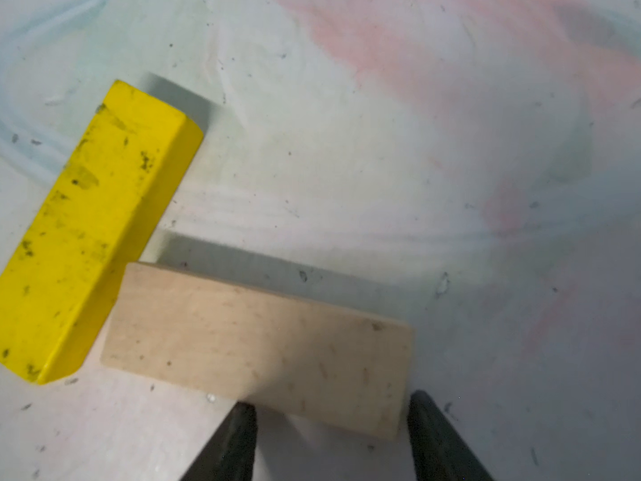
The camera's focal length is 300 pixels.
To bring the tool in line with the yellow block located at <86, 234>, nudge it left.
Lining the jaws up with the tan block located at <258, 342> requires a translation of 1.9 cm to the left and 2.3 cm up.
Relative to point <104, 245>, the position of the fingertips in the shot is lower.
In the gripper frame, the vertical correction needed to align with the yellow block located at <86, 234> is 4.4 cm up.
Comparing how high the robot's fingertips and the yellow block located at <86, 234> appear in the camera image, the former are lower.
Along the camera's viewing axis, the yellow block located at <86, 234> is 9.8 cm out.
